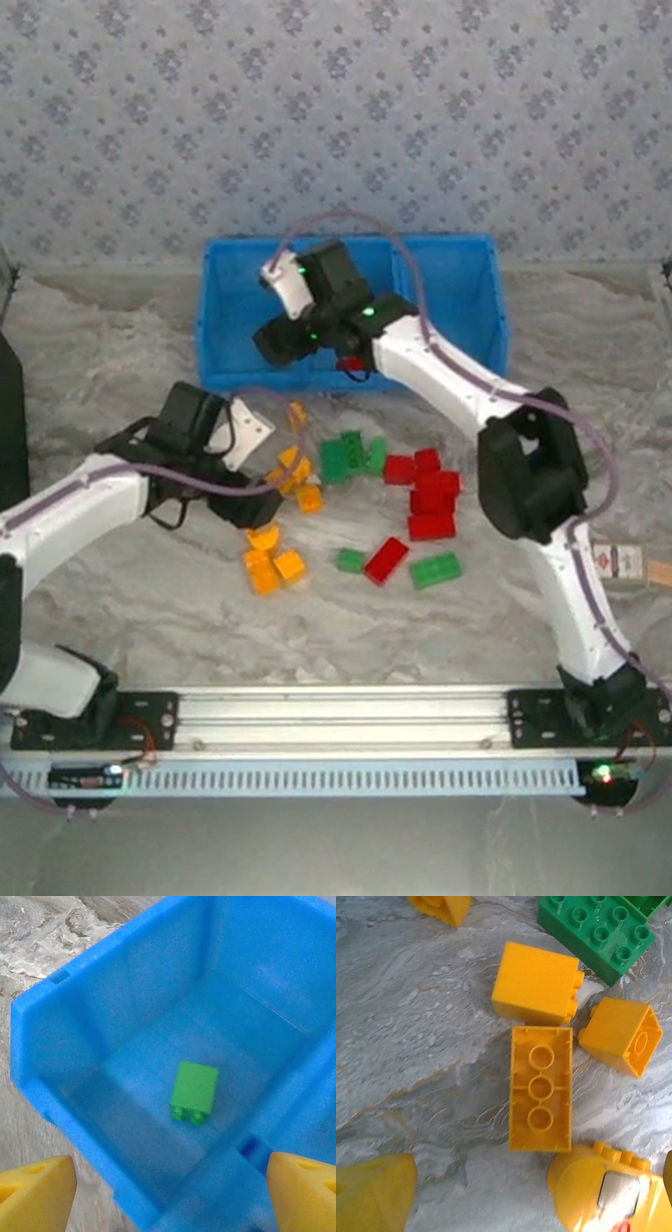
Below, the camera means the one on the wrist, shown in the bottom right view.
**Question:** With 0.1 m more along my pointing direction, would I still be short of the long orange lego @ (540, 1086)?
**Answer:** No

